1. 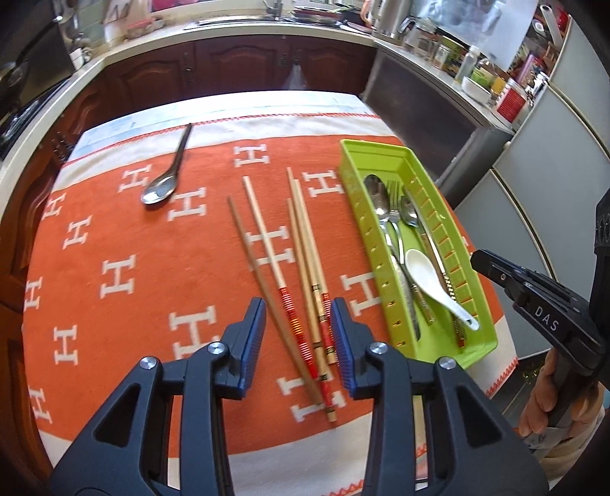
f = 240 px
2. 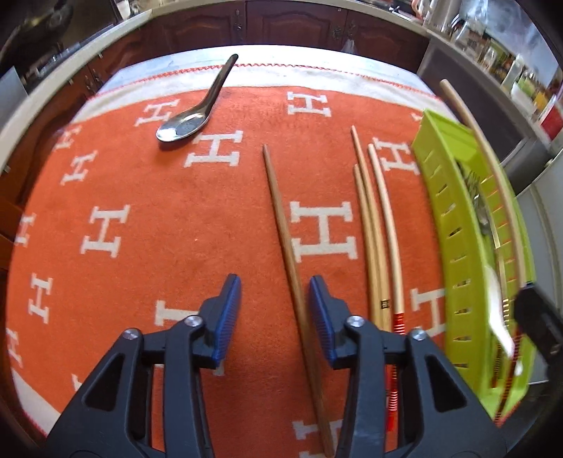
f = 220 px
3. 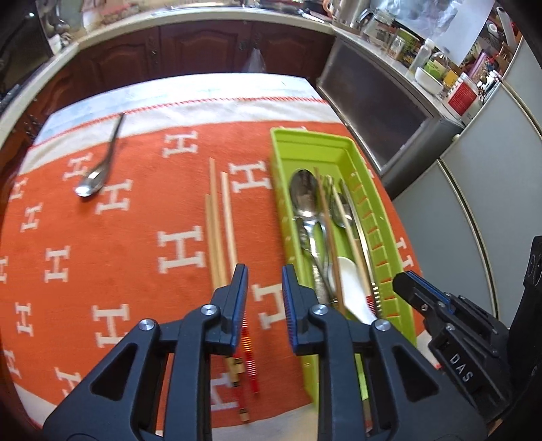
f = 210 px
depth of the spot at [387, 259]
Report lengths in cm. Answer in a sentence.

That's 19.6 centimetres.

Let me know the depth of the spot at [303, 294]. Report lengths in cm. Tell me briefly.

Depth: 9.1 centimetres.

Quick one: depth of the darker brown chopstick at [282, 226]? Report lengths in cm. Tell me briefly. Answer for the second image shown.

14.2 centimetres.

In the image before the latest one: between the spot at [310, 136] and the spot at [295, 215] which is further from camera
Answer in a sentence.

The spot at [310, 136], it's more distant.

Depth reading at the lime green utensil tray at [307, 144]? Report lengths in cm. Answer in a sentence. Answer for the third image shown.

I'd estimate 25.7 centimetres.

